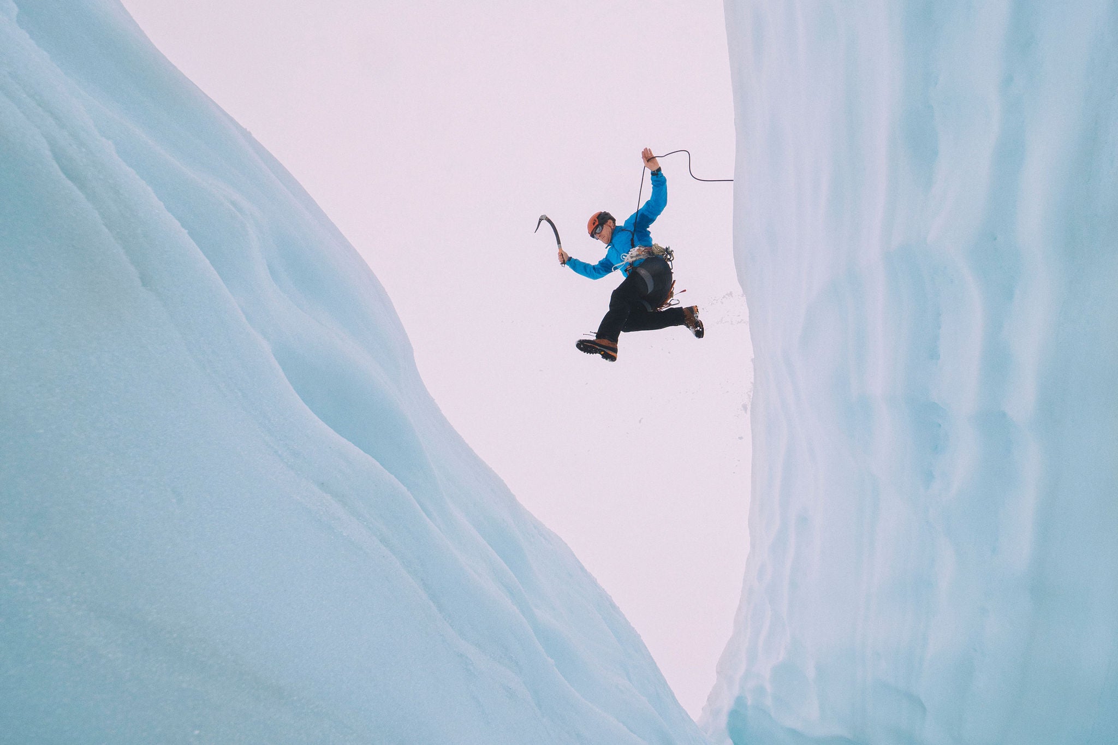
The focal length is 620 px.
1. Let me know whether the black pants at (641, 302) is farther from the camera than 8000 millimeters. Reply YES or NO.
NO
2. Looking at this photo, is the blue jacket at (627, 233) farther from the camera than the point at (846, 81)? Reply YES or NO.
YES
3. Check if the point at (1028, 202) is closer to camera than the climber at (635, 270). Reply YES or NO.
YES
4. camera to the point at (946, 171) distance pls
Around 264.5 centimeters
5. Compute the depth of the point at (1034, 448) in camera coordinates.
Around 254.7 centimeters
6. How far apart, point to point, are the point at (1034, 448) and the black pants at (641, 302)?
Around 270.2 centimeters
